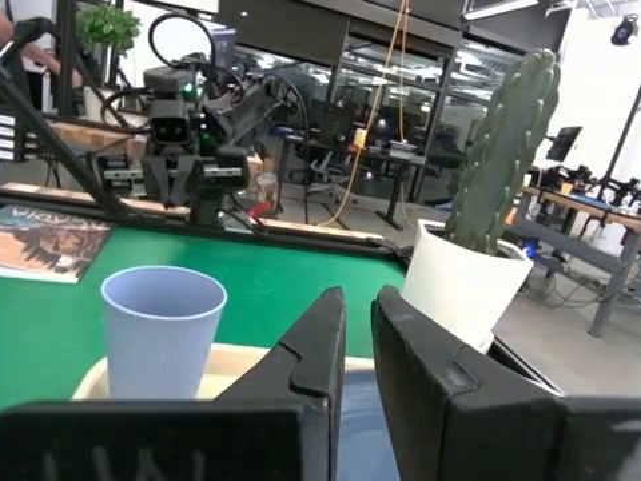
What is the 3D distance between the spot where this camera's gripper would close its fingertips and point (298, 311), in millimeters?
486

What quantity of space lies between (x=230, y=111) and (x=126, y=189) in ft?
0.651

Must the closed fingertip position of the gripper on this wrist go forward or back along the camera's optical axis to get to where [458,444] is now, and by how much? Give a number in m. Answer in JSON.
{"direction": "back", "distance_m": 0.053}

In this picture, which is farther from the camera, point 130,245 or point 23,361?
point 130,245

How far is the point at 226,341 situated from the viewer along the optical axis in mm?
484

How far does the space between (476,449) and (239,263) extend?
2.162ft

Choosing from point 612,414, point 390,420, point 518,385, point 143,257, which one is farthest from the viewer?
point 143,257

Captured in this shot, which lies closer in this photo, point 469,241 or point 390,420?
point 390,420

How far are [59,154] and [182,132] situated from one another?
274mm

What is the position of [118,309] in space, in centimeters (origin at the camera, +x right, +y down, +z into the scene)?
(-12.8, 4.4, 27.7)

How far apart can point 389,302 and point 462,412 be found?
41 millimetres

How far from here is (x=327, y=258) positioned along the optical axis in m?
0.805

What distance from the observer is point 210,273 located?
0.638 meters

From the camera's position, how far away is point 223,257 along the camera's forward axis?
2.323 feet

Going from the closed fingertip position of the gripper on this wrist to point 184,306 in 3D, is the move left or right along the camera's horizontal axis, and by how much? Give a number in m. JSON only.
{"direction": "left", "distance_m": 0.119}

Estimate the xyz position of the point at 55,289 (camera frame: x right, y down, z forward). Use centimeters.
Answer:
(-31.0, 5.7, 50.9)

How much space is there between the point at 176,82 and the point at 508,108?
0.409m

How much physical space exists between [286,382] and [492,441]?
0.093 feet

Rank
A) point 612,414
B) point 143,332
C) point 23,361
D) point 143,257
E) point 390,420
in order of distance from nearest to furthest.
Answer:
point 612,414, point 390,420, point 143,332, point 23,361, point 143,257

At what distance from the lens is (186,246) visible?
0.718m

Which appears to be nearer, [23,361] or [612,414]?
[612,414]

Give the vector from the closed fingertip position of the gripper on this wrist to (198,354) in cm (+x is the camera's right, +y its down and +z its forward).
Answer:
(-9.8, 6.1, 19.7)

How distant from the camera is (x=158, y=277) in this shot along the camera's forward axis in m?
0.344

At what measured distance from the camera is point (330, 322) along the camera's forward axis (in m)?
0.084

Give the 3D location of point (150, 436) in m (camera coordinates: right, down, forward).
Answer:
(-0.014, 0.016, 0.035)

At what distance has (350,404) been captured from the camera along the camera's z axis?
39.1 cm

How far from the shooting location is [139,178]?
0.574 metres
